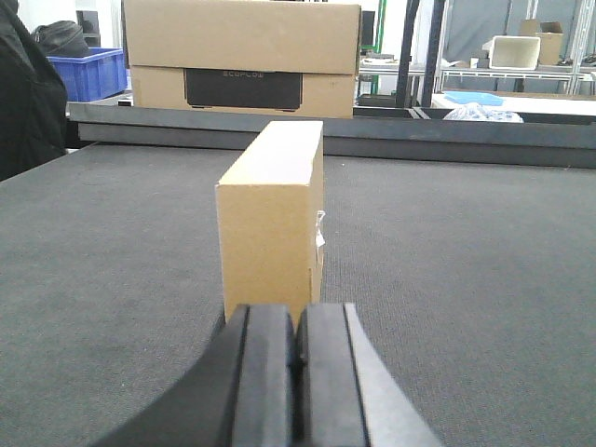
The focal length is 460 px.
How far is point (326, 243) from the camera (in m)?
0.55
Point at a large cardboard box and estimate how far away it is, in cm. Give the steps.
Pixel: (242, 55)
Edge pixels: (128, 51), (358, 62)
Apparent size = sqrt((358 - 128)**2 + (62 - 51)**2) = 230 px
True size ~ 45.7 cm
Depth = focal length * true size / apparent size = 460 * 45.7 / 230 = 91.4 cm
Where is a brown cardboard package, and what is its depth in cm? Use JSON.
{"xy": [274, 216], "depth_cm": 27.4}
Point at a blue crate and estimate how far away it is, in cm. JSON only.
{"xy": [88, 72], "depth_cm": 157.6}
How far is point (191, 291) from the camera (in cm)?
43.3
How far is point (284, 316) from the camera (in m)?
0.10
